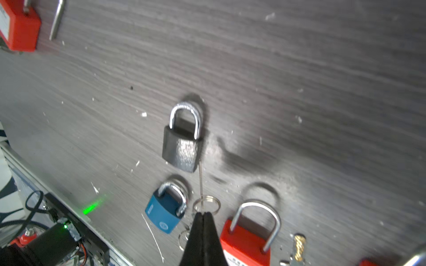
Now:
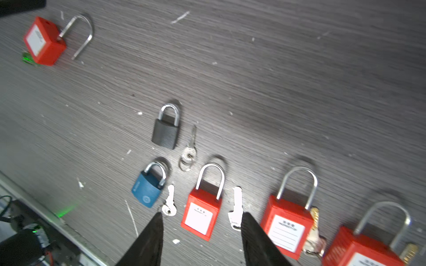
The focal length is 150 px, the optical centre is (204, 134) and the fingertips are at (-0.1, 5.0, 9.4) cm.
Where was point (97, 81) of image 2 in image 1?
[85, 69]
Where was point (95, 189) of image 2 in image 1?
[110, 197]
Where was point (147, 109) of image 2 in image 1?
[153, 109]
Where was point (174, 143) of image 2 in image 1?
[194, 164]
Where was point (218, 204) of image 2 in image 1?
[265, 259]
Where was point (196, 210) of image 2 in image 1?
[232, 260]
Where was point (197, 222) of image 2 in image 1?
out of view
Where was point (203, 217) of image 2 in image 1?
out of view
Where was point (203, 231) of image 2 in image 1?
out of view
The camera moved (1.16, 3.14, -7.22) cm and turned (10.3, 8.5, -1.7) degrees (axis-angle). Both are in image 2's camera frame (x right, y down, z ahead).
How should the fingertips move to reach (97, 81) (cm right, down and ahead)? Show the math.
Match in image 1: (85, 69)
Lens distortion: small
Without the rotation = (85, 69) rotated by (-10.3, -8.5, 1.7) degrees = (56, 89)
Disparity in x = 56 - 97 = -41 px
Pixels from centre = 56 - 204 = -148 px
Depth = (focal length * move right - pixels from centre * move ahead) / disparity = (150 * 1.16 - (-148) * (-7.22)) / (-41) = (174 - 1068.56) / (-41) = -894.56 / (-41) = 21.8 cm
Right of the camera ~ -15.5 cm
Down from the camera ~ -7.2 cm
From the fingertips = (right, down, depth) - fingertips = (-15.5, -7.2, 21.8) - (-0.1, 5.0, 9.4) = (-15.4, -12.2, 12.4) cm
Between the fingers? no
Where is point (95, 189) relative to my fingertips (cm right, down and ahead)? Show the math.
Match in image 1: (110, 197)
Lens distortion: small
Without the rotation = (110, 197) rotated by (-10.3, -8.5, 1.7) degrees = (60, 239)
Disparity in y = 239 - 189 = 50 px
Pixels from centre = 239 - 134 = 105 px
Depth = (focal length * move down - pixels from centre * move ahead) / disparity = (150 * 3.14 - 105 * (-7.22)) / 50 = (471 - (-758.1)) / 50 = 1229.1 / 50 = 24.6 cm
Right of the camera ~ -17.9 cm
Down from the camera ~ 8.6 cm
From the fingertips = (right, down, depth) - fingertips = (-17.9, 8.6, 24.6) - (-0.1, 5.0, 9.4) = (-17.8, 3.6, 15.2) cm
Between the fingers? no
